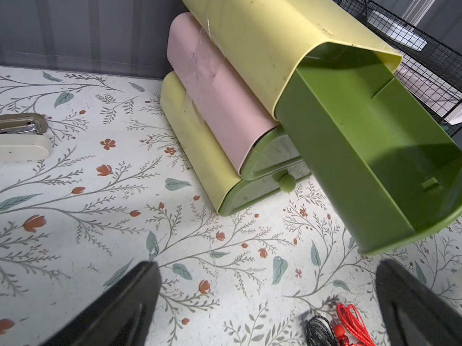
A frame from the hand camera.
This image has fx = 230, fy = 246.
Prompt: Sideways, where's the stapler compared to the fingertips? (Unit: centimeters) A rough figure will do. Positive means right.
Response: -26

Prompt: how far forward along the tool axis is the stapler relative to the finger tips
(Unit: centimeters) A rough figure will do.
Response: 14

